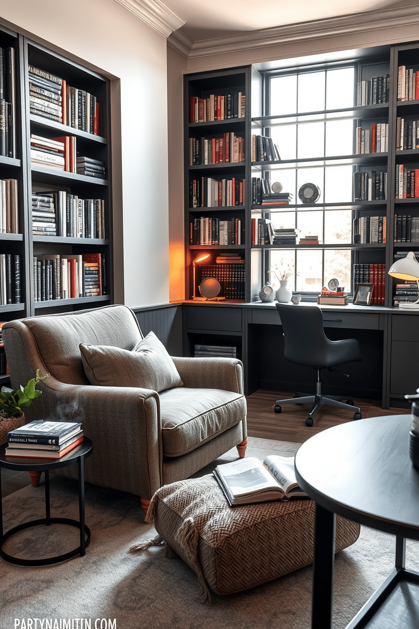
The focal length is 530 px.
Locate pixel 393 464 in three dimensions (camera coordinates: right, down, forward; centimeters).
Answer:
(53, 43, 150)

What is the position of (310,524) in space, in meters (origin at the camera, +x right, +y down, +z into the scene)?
(0.35, 0.73, 1.83)

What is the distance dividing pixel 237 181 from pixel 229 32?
3.91 ft

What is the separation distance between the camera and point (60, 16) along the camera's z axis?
123 inches

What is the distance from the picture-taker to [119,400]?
2.20m

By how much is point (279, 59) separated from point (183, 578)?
13.1 ft

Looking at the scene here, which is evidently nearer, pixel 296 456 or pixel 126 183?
pixel 296 456

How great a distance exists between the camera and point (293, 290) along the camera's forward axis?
4.78 m

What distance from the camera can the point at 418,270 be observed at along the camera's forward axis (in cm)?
309

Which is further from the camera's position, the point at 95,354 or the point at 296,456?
the point at 95,354

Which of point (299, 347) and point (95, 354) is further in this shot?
point (299, 347)

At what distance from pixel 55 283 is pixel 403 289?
262 centimetres

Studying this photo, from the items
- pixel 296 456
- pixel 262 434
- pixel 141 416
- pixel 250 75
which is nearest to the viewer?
pixel 296 456

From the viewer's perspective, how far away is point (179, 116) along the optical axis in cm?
465

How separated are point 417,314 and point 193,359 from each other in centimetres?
178

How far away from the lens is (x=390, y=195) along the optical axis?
13.3ft

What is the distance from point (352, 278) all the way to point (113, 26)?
8.82 feet

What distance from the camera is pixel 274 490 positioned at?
1.85 meters

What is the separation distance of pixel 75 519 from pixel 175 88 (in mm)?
3669

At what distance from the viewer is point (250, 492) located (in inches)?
71.9

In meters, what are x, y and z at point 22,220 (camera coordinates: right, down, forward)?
(-1.05, -0.53, 2.96)

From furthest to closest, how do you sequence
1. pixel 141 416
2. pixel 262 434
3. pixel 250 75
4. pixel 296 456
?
1. pixel 250 75
2. pixel 262 434
3. pixel 141 416
4. pixel 296 456

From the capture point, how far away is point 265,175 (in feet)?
15.9
